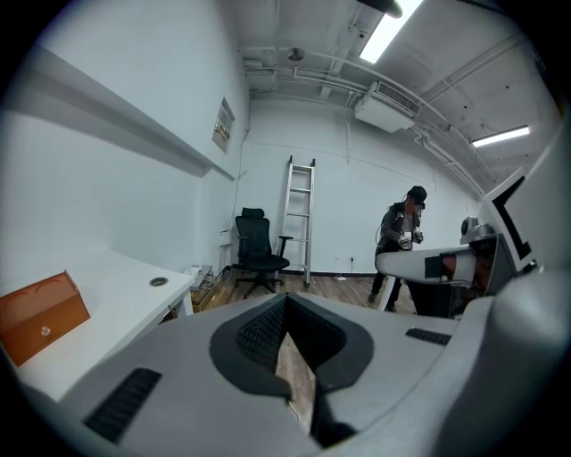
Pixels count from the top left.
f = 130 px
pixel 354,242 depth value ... 224 cm
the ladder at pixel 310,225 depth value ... 191 cm
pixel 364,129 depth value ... 204 cm
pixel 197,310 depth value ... 91 cm
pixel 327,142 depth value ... 204 cm
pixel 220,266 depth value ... 185 cm
